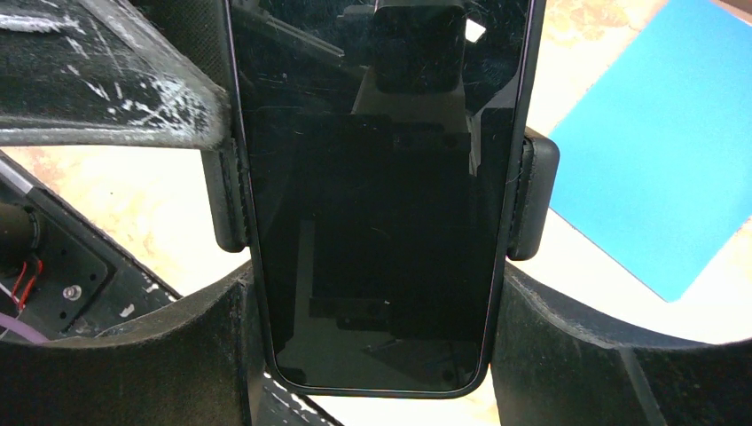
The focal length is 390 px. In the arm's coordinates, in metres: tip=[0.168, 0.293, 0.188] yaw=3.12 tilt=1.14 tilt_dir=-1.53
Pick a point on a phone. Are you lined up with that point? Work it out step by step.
Phone: pixel (385, 84)
Where the gripper would land if lowered vertically: (379, 258)
Error right in the picture ≈ 0.010 m
Error up in the picture ≈ 0.031 m
Picture right, in the arm's axes = (cos(yaw), sin(yaw)) = (cos(3.12), sin(3.12)) = (-1.000, 0.022)
Picture up, in the arm's axes = (-sin(yaw), cos(yaw)) = (-0.022, -1.000)
Move = error right * picture right + error up * picture up = 0.010 * (-1.000, 0.022) + 0.031 * (-0.022, -1.000) = (-0.011, -0.031) m
Goal = tip + move = (0.168, 0.293) + (-0.011, -0.031) = (0.157, 0.262) m
Distance to move = sqrt((-0.011)^2 + (-0.031)^2) = 0.033 m
Lined up (within 0.02 m)? 0.033 >= 0.02, so no
